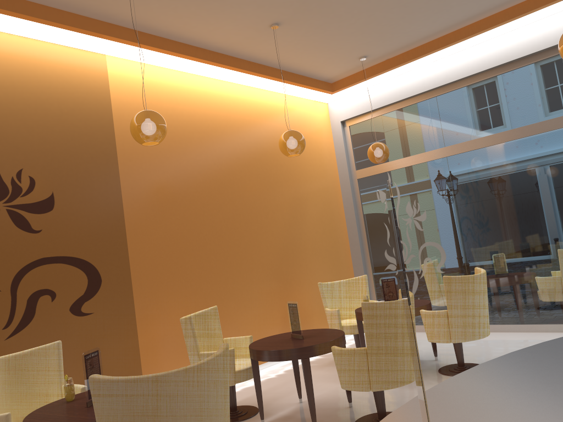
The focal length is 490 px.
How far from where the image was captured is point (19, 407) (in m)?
3.72

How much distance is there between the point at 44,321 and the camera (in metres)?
4.42

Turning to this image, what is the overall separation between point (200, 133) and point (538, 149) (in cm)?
429

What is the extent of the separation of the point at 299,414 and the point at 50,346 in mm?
2214

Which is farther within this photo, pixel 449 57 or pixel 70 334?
pixel 449 57

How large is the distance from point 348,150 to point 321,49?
220 centimetres

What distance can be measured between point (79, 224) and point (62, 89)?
54.2 inches

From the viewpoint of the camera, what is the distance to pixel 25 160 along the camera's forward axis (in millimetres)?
4524

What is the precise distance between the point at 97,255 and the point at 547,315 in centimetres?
545

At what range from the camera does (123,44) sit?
5162 millimetres

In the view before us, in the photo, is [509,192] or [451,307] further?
[509,192]

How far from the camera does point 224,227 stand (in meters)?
6.15

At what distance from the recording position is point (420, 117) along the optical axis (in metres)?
7.25

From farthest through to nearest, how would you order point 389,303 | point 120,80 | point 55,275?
point 120,80
point 55,275
point 389,303

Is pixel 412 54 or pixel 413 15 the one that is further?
pixel 412 54

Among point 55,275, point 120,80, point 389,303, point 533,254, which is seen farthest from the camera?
point 533,254

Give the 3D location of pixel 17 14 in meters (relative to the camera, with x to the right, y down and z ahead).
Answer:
(-2.32, -1.73, 4.28)

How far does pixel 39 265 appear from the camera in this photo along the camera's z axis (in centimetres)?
447

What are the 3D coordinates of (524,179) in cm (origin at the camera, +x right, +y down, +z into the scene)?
(314, -40, 632)

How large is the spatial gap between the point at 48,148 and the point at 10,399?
89.7 inches

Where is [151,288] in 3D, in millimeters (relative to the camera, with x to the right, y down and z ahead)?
(-1404, 834, 5265)

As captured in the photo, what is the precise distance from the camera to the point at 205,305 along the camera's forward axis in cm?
575

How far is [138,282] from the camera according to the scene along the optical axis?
5163 mm
